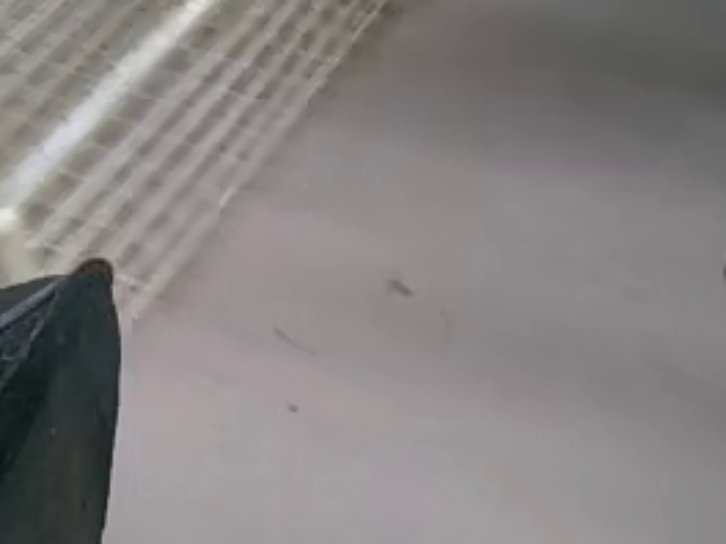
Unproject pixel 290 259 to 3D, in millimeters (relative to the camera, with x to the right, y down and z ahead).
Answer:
(-21, -4, 314)

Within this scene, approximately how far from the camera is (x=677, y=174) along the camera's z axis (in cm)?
33.5

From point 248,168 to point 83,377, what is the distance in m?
0.25

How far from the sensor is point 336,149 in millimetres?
341

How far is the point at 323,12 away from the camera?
1.180 feet

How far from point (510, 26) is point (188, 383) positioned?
0.583 ft

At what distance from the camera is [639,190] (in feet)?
1.08

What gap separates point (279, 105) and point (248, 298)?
3.09 inches

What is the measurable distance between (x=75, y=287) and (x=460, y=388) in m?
0.21

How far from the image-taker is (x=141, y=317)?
11.79 inches

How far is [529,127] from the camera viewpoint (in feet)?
1.14

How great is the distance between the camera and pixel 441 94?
0.36m

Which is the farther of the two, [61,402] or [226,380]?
[226,380]

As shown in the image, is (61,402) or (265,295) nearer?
(61,402)

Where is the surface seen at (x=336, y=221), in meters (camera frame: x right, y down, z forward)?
(-0.008, -0.016, 0.323)

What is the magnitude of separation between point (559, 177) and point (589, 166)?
0.01 metres

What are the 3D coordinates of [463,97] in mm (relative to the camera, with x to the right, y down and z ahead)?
(33, -58, 356)

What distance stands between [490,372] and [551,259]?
4.4 centimetres

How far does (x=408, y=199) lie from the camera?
1.079ft

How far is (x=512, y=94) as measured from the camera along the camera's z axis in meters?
0.36
